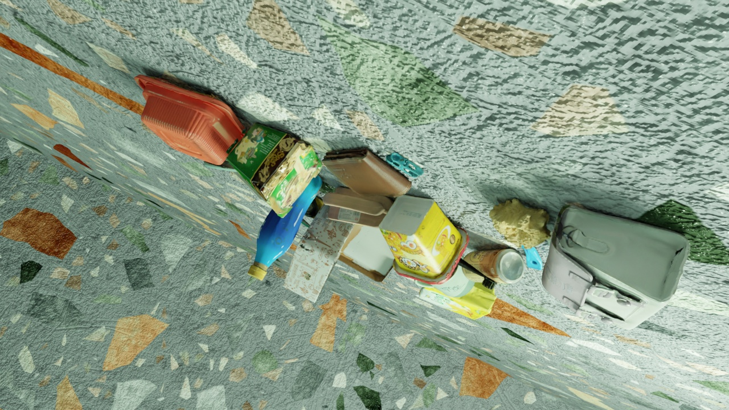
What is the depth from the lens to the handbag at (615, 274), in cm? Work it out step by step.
Opposite edges: (549, 248), (677, 285)
Physical size across the line of sight ≈ 17.3 cm
Size in pixels = √((677 − 549)² + (285 − 248)²) = 133 px
Focal length ≈ 520 px
Distance = focal length × physical size / size in pixels = 520 × 17.3 / 133 = 67.6 cm
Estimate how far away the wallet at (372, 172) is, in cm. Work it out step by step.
Opposite edges: (333, 150), (396, 197)
Physical size across the line of sight ≈ 12.2 cm
Size in pixels = √((396 − 333)² + (197 − 150)²) = 79 px
Distance = focal length × physical size / size in pixels = 520 × 12.2 / 79 = 80.3 cm
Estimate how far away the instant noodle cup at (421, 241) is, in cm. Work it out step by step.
Opposite edges: (395, 198), (457, 260)
Physical size across the line of sight ≈ 14.5 cm
Size in pixels = √((457 − 395)² + (260 − 198)²) = 88 px
Distance = focal length × physical size / size in pixels = 520 × 14.5 / 88 = 85.7 cm
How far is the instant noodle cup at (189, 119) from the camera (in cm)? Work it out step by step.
Opposite edges: (137, 84), (244, 126)
Physical size across the line of sight ≈ 19.4 cm
Size in pixels = √((244 − 137)² + (126 − 84)²) = 115 px
Distance = focal length × physical size / size in pixels = 520 × 19.4 / 115 = 87.7 cm
